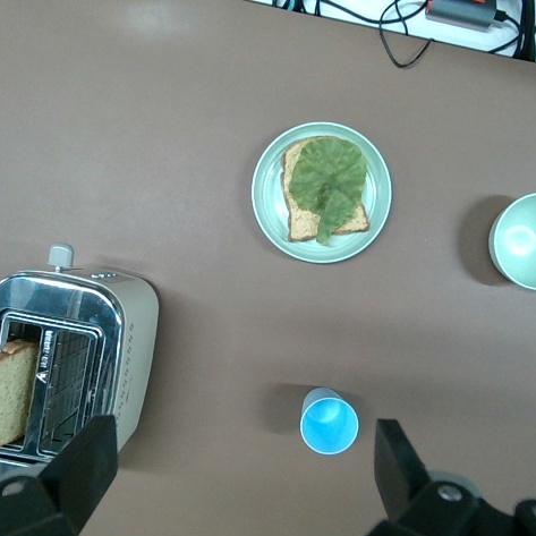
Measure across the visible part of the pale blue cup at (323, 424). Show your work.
Real span ≈ 7.8 cm
Edges: (306, 442), (346, 403)
Span in the image = sqrt((346 - 306)^2 + (442 - 403)^2) = 56 px
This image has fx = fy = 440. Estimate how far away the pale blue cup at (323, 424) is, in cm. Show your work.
Distance from the camera = focal length * real span / span in the image = 440 * 7.8 / 56 = 61.3 cm
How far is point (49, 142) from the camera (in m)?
0.639
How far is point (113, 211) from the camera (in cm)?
64.6
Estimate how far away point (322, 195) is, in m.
0.621
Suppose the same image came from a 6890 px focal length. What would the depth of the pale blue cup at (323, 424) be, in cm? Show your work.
Distance from the camera = focal length * real span / span in the image = 6890 * 7.8 / 56 = 959.7 cm
